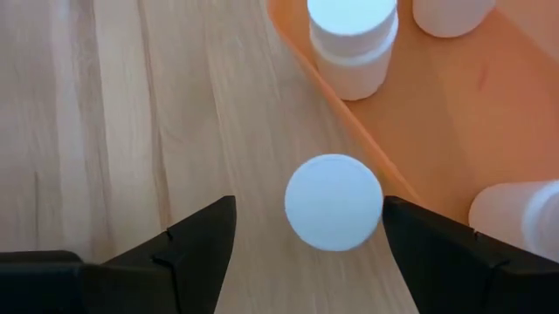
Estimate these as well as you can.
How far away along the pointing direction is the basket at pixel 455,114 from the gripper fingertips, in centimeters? ~6.4 centimeters
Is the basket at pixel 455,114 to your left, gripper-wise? no
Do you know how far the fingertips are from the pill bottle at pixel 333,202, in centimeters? ~1.5 centimeters
